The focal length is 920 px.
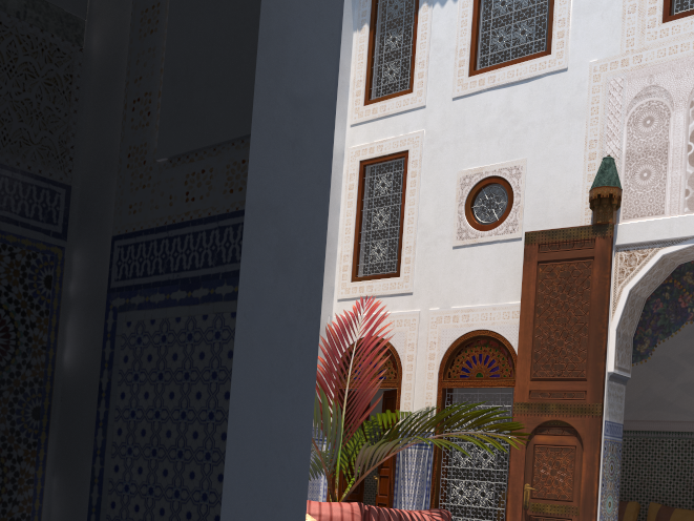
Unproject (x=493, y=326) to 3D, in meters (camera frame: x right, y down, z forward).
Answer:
(1.00, 0.46, 6.41)

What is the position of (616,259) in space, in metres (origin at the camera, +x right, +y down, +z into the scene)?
(1.68, 0.01, 5.97)

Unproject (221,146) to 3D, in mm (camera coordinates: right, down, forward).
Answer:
(-186, -164, 1390)

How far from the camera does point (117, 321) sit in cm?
147

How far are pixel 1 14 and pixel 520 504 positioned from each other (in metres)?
5.00

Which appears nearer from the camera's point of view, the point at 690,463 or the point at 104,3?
the point at 104,3

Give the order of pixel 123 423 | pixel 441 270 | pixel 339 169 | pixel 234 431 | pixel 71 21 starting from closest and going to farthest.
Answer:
pixel 234 431
pixel 123 423
pixel 71 21
pixel 441 270
pixel 339 169

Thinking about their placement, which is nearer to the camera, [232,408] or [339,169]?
[232,408]

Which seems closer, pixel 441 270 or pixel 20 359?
pixel 20 359

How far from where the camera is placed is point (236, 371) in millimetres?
1065

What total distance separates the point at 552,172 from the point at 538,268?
0.67 meters

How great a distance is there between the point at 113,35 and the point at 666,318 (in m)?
5.00

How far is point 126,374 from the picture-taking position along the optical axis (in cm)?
143

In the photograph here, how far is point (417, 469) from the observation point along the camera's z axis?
6.52 metres

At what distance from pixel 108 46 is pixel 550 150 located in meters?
5.13

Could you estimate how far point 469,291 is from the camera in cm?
661

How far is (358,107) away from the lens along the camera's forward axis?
25.2 ft

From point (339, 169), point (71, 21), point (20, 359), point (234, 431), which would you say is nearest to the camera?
point (234, 431)

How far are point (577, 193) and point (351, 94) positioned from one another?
90.4 inches

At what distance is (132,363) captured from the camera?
1.42 meters

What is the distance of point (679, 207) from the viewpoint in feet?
19.0

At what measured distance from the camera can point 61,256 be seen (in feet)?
5.24

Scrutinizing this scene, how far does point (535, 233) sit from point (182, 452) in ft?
17.0
